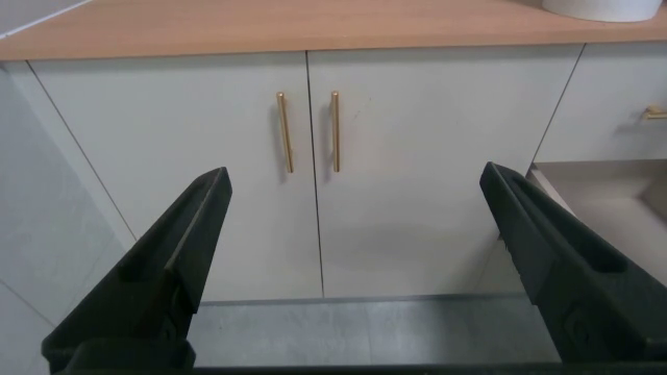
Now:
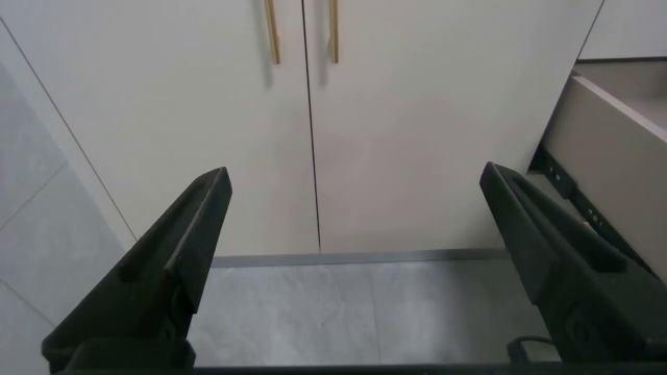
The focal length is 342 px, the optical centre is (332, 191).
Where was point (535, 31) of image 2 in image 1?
[498, 144]
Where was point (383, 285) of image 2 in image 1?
[378, 323]
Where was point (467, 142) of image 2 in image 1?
[447, 218]
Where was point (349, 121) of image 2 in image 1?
[348, 205]
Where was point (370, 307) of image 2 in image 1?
[367, 344]
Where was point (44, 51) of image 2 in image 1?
[104, 162]
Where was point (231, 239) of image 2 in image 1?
[247, 288]
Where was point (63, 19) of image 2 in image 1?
[121, 141]
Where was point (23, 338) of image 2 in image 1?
out of view
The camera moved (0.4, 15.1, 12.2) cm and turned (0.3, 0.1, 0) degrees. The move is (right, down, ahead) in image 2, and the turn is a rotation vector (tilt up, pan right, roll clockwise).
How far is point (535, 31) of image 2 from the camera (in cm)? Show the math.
Match in image 1: (498, 144)
Lens distortion: small
Corrected for the turn = (498, 144) rotated by (-0.3, -0.1, 0) degrees = (497, 146)
Disparity in y = 146 - 31 = 115 px
Pixels from centre = 146 - 191 = -45 px
Depth = (focal length * move down - pixels from centre * move ahead) / disparity = (342 * 15.1 - (-45) * 12.2) / 115 = (5164.2 - (-549)) / 115 = 5713.2 / 115 = 49.7 cm
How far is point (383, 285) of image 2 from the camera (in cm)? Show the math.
Match in image 1: (378, 323)
Lens distortion: small
Corrected for the turn = (378, 323) rotated by (-0.3, -0.1, 0) degrees = (377, 325)
Disparity in y = 325 - 285 = 40 px
Pixels from centre = 325 - 191 = 134 px
Depth = (focal length * move down - pixels from centre * move ahead) / disparity = (342 * 15.1 - 134 * 12.2) / 40 = (5164.2 - 1634.8) / 40 = 3529.4 / 40 = 88.2 cm
